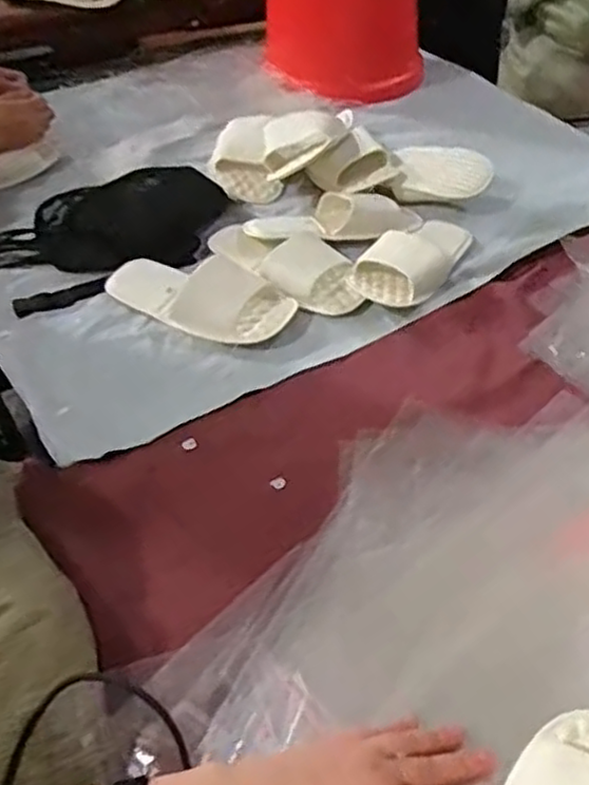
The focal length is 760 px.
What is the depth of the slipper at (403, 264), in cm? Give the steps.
Edge pixels: (372, 302), (451, 223)
Real span parallel to the image plane ≈ 14.3 cm
Span in pixels = √((451 - 372)² + (302 - 223)²) = 112 px
Distance from the camera = focal length · real span / span in pixels = 760 · 14.3 / 112 = 97.0 cm
